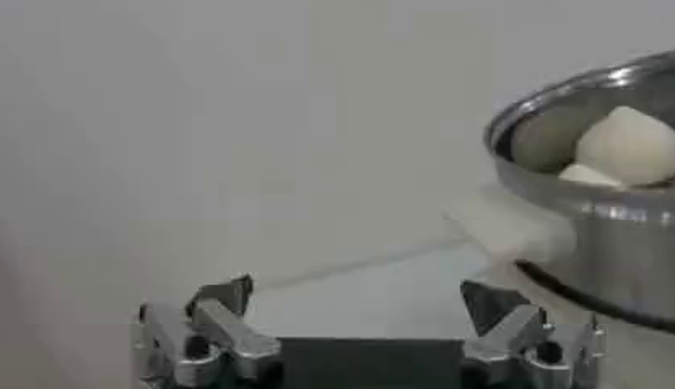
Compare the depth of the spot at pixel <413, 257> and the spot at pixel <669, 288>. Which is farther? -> the spot at pixel <413, 257>
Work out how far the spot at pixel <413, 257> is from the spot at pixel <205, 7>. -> 399 mm
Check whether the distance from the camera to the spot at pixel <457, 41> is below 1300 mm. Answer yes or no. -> yes
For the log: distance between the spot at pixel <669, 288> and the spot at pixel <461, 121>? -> 421 mm
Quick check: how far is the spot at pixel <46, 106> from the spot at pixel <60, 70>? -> 50 mm
